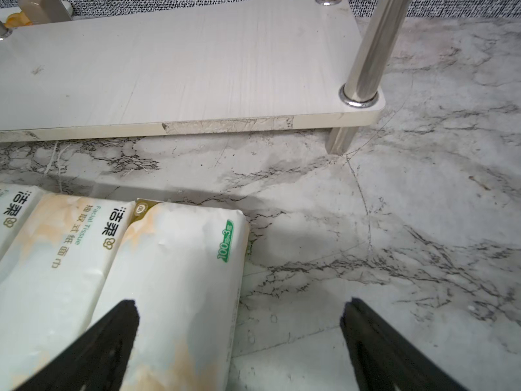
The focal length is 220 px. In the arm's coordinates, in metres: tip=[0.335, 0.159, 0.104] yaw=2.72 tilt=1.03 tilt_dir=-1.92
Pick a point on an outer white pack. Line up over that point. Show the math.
Outer white pack: at (177, 267)
Going straight down, the gripper lands at: (253, 325)
Error right in the picture ≈ -0.046 m
Error up in the picture ≈ 0.027 m
Picture right, in the arm's axes = (cos(yaw), sin(yaw)) = (cos(2.72), sin(2.72)) = (-0.912, 0.409)
Picture up, in the arm's axes = (-sin(yaw), cos(yaw)) = (-0.409, -0.912)
Move = error right × picture right + error up × picture up = -0.046 × (-0.912, 0.409) + 0.027 × (-0.409, -0.912) = (0.031, -0.043) m
New position = tip + move = (0.335, 0.159) + (0.031, -0.043) = (0.366, 0.116) m
Length of the move = √(0.031² + (-0.043)²) = 0.053 m
Already lined up (within 0.02 m)? 0.053 ≥ 0.02, so no
